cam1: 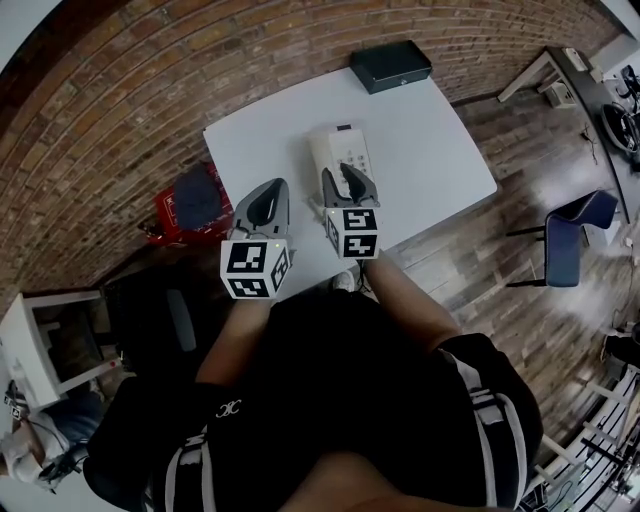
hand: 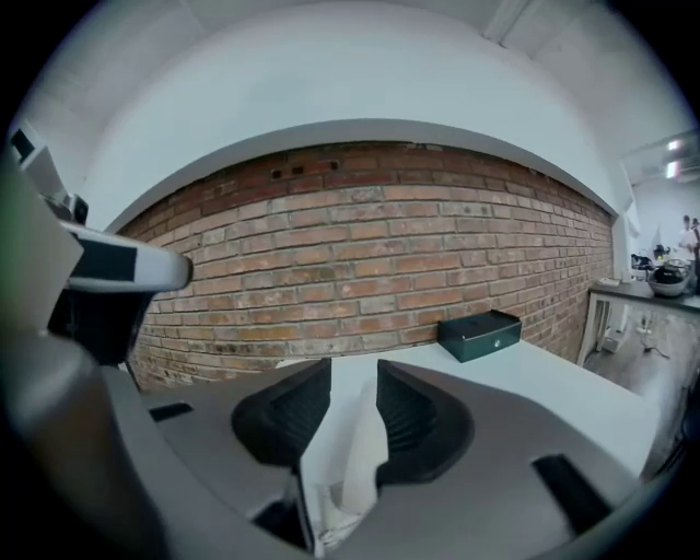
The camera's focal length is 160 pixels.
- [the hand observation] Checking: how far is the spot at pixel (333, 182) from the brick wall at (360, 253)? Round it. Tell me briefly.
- About 25 centimeters.
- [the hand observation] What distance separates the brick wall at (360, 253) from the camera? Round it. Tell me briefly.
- Looks like 50 centimeters.
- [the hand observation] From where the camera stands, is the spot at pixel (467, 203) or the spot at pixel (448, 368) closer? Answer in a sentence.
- I'd say the spot at pixel (448, 368).
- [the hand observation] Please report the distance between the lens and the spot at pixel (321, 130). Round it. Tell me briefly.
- Estimated at 37 centimeters.
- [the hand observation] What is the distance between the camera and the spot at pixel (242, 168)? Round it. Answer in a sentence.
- It's about 47 centimeters away.
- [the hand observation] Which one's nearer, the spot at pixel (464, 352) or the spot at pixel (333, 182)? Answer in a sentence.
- The spot at pixel (464, 352) is in front.
